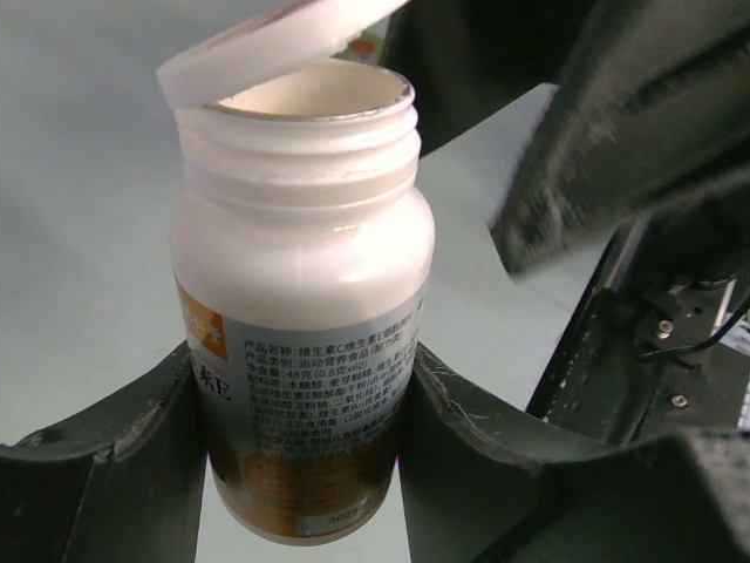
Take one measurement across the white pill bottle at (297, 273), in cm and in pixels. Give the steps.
True size ≈ 4.4 cm
Edges: (179, 288), (430, 257)
Apparent size = √((430 - 179)² + (288 - 257)²) = 253 px
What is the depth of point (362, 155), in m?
0.073
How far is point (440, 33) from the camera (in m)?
0.166
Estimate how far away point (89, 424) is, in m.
0.082
